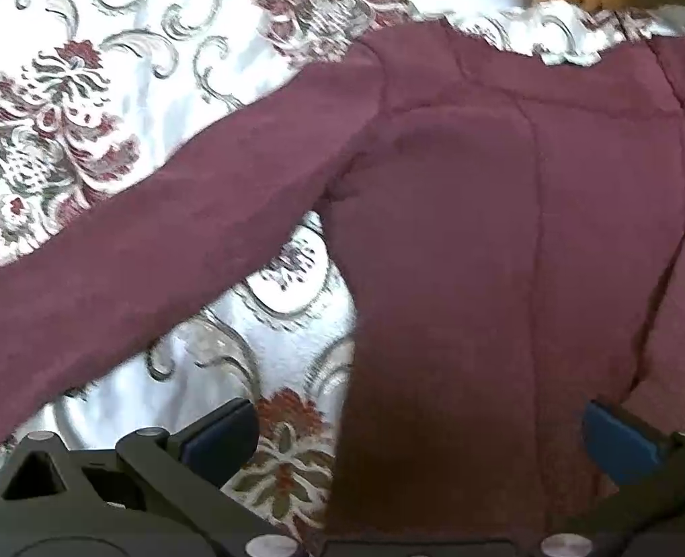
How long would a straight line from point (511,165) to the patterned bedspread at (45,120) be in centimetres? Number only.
33
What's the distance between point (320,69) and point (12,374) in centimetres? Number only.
30
